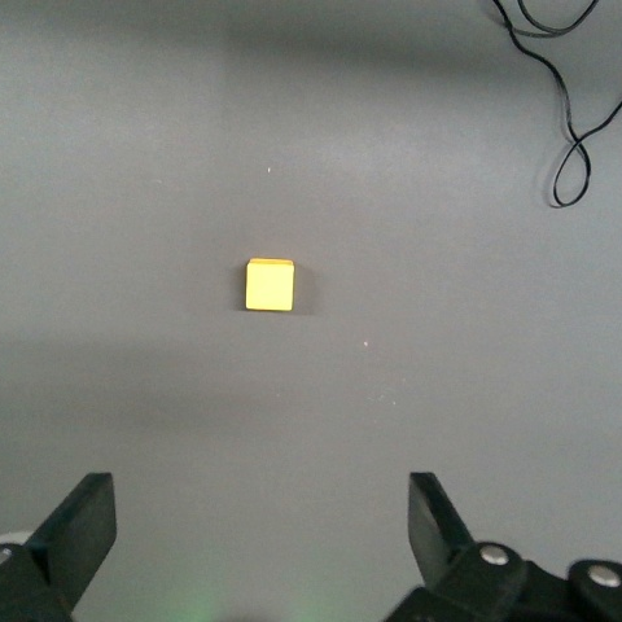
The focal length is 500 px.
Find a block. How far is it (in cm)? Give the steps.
Position in the image: (268, 285)
Opposite edges: (268, 310), (270, 258)
Span in pixels = sqrt((270 - 268)^2 + (310 - 258)^2) = 52 px
Physical span ≈ 5.7 cm
Distance from the camera = focal length * physical span / span in pixels = 500 * 5.7 / 52 = 54.8 cm
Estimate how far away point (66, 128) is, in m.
0.56
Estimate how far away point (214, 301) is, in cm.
60.1
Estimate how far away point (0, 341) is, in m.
0.61
